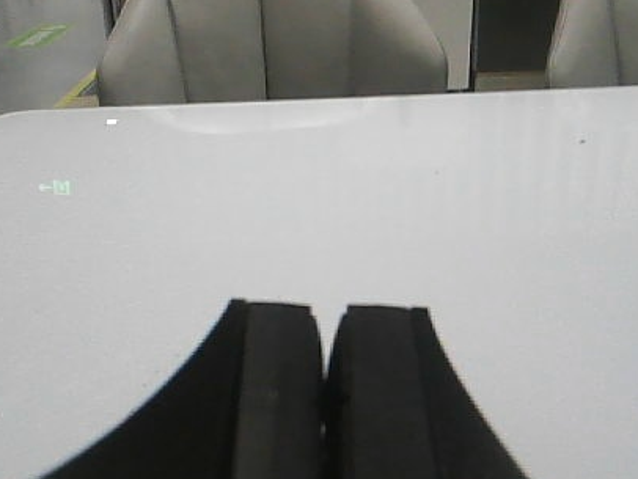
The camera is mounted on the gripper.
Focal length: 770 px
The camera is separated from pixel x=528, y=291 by 49.6cm.
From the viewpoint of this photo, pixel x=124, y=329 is 47.7cm away.
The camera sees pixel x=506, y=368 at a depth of 42.5cm.
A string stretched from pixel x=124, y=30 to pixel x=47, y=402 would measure 75.4cm.
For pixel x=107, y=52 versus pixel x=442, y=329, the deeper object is pixel x=107, y=52.
